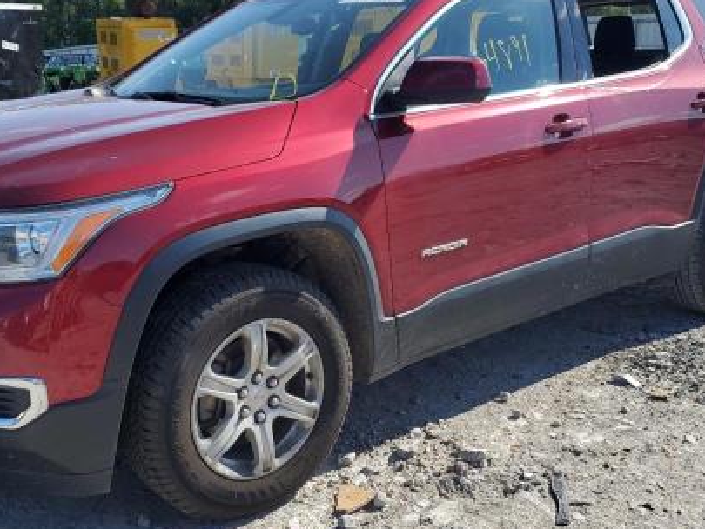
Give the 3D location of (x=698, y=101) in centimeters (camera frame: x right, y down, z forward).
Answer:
(171, -81, 468)

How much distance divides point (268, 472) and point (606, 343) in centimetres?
238

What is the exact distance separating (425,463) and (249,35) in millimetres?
1986

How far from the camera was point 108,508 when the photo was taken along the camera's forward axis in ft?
10.8

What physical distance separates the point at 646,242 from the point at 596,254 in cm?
42

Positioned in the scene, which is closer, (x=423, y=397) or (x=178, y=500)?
(x=178, y=500)

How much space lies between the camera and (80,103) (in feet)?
12.2

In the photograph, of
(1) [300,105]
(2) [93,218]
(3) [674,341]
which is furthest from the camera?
(3) [674,341]

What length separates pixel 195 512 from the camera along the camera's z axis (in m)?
3.07

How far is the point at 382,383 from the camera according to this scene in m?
4.35

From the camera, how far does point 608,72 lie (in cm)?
435

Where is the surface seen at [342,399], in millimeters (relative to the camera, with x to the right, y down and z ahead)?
(-39, 480, 3310)

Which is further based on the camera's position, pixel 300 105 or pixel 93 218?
pixel 300 105

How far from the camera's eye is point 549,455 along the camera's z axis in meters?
3.66

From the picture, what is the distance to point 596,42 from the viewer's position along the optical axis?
465 cm

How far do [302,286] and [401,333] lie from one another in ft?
1.67

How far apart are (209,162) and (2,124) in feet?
3.16

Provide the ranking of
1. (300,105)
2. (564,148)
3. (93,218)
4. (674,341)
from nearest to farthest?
(93,218) → (300,105) → (564,148) → (674,341)

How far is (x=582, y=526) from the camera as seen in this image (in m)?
3.13

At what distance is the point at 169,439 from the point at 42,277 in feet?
2.17

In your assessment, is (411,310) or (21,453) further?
(411,310)

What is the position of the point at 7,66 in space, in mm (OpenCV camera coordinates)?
(-5914, -3392, 15529)

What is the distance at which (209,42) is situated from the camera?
13.9 ft
